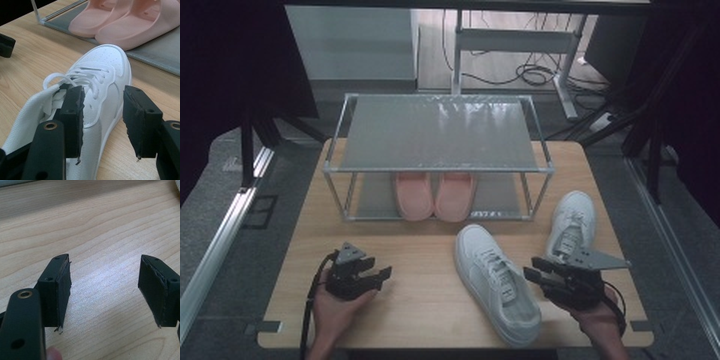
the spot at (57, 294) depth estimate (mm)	77
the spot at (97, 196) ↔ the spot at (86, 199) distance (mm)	14
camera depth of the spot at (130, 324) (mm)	122
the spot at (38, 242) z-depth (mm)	144
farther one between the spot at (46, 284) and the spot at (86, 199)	spot at (86, 199)
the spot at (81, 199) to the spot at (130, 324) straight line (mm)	138
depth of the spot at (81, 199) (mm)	179
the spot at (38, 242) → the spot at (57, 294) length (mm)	81
